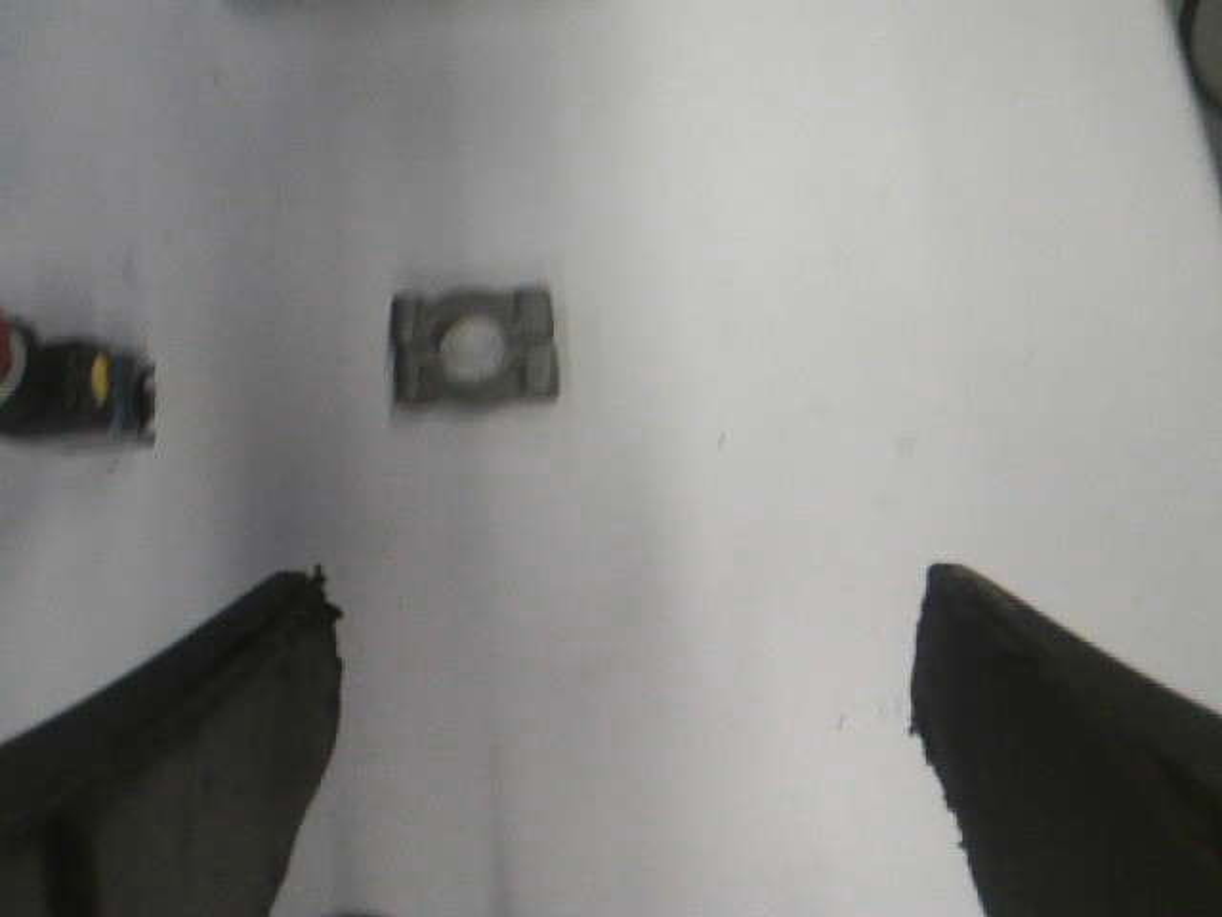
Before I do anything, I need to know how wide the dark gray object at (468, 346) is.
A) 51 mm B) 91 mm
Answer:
A)
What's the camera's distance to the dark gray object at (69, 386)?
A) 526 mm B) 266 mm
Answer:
B)
